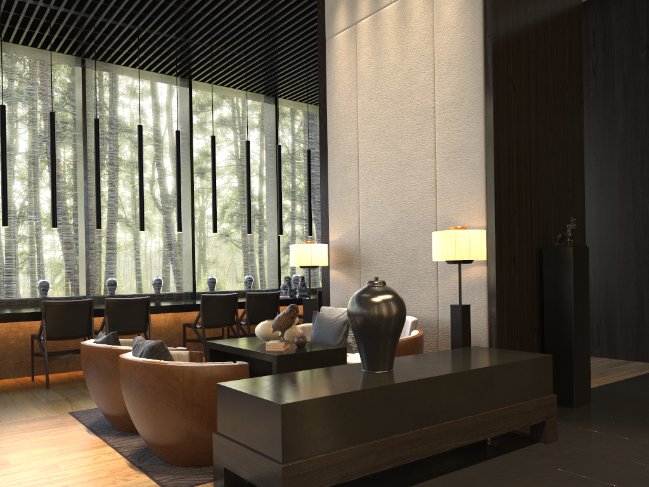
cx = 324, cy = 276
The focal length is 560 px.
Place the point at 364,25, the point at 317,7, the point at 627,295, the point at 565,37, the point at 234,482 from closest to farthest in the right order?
the point at 234,482 → the point at 565,37 → the point at 364,25 → the point at 317,7 → the point at 627,295

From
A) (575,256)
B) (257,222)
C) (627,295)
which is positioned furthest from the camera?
(257,222)

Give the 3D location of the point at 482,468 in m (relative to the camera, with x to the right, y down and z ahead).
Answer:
(0.82, 1.00, 2.92)

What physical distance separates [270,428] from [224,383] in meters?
0.46

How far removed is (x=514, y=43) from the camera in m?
4.22

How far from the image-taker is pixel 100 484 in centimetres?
282

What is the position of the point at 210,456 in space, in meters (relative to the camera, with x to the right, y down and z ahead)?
(-0.61, 0.96, 3.00)

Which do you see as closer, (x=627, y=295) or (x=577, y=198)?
(x=577, y=198)

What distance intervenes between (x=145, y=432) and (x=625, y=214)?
5.62 meters

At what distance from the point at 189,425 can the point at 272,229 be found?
21.7 feet

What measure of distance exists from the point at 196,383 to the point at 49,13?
5.24 meters

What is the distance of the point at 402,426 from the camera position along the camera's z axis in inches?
103

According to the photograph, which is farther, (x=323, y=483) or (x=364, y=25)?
(x=364, y=25)

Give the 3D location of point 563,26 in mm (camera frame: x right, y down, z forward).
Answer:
(1974, -2066, 4630)

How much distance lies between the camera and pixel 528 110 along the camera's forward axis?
4320 millimetres

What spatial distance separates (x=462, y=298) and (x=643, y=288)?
119 inches

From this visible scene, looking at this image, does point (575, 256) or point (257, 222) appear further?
point (257, 222)

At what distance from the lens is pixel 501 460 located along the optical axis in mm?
3046

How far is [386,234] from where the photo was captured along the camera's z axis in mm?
5011

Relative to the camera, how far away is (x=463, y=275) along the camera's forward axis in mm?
4326

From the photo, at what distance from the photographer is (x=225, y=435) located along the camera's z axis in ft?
8.59

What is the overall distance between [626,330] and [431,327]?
9.92 feet

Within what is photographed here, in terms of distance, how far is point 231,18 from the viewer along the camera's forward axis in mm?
6396
